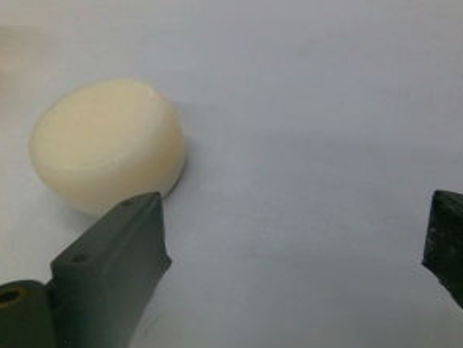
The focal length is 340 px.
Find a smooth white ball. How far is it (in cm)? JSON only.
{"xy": [107, 142], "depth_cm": 14.6}
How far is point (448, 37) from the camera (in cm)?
22.8
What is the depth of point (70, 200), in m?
0.14
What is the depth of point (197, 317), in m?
0.14
